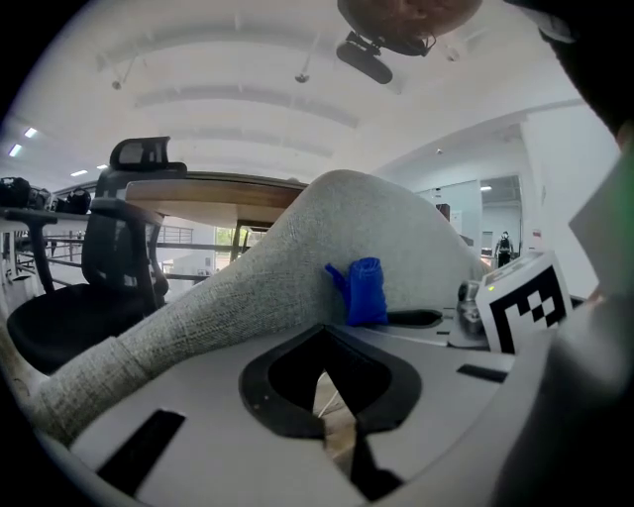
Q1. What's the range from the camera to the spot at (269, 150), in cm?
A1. 390 cm.

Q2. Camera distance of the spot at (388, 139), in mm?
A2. 2154 mm.

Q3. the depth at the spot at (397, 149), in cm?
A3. 200 cm.

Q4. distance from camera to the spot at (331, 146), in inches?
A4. 150 in.

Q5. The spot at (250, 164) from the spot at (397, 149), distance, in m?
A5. 4.61 m.

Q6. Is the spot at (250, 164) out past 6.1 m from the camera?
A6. No.

